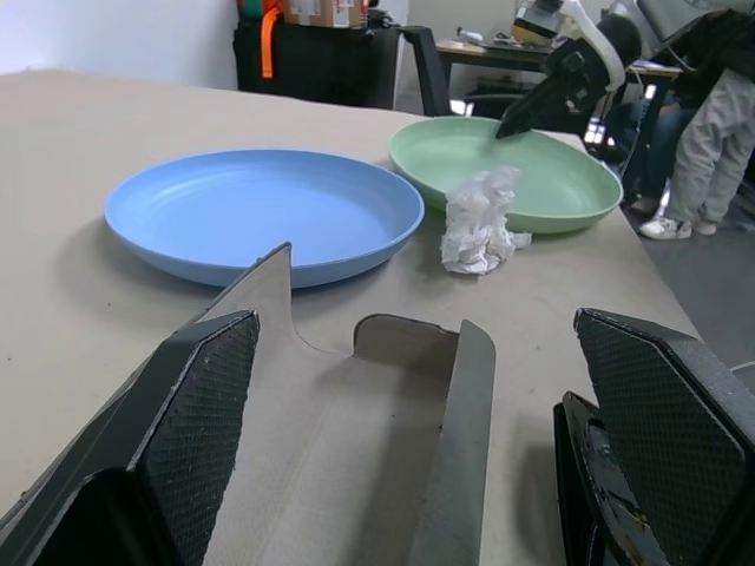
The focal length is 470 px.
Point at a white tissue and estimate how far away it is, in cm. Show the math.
Location: (478, 244)
Endpoints: (473, 177), (491, 270)
Size in the image = √((491 − 473)² + (270 − 177)²) = 95 px
Actual size ≈ 5.8 cm
Distance from the camera = focal length × actual size ÷ size in the image = 470 × 5.8 ÷ 95 = 28.7 cm
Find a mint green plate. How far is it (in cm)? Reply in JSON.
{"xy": [568, 191], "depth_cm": 40.4}
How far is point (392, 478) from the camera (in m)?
0.160
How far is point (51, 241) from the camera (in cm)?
28.4
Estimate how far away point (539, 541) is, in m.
0.145
